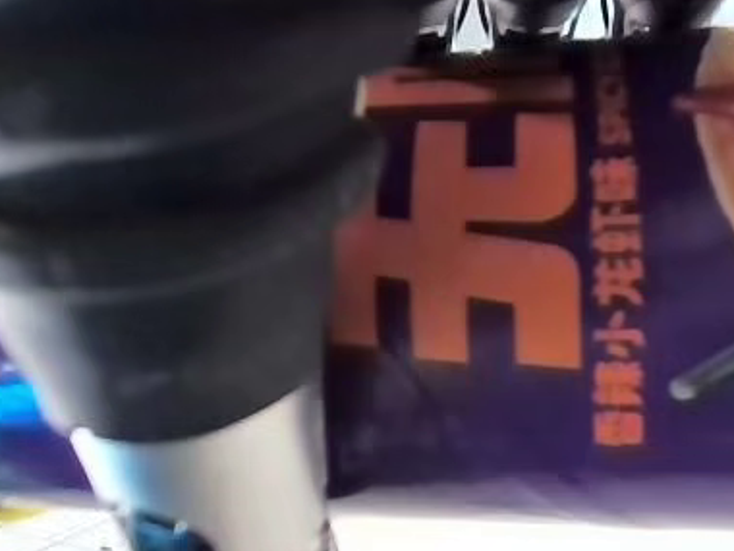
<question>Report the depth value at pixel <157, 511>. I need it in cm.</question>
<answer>7.5 cm.</answer>
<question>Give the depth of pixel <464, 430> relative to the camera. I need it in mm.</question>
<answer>80 mm.</answer>
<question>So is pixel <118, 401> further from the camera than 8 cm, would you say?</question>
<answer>No.</answer>
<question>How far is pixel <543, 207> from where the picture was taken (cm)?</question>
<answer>7.7 cm.</answer>
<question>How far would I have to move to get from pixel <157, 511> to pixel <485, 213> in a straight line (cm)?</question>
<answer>5.7 cm.</answer>
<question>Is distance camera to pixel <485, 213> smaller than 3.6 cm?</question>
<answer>No.</answer>
